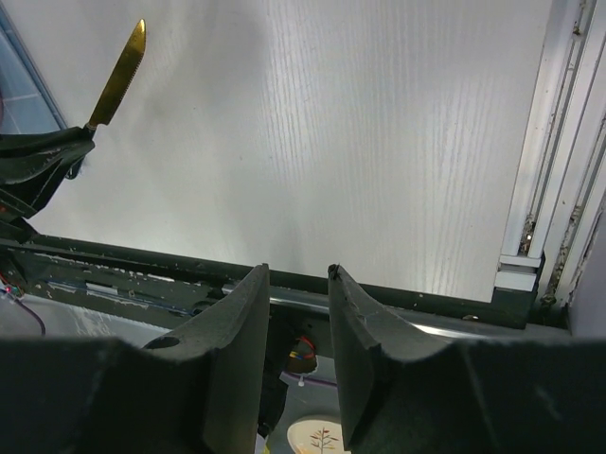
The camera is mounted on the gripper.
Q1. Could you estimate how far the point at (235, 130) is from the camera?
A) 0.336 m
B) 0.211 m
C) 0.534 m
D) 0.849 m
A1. A)

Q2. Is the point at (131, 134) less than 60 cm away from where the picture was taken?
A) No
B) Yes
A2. B)

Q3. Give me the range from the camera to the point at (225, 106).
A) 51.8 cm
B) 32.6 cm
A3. B)

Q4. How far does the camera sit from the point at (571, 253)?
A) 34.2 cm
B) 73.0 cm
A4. A)

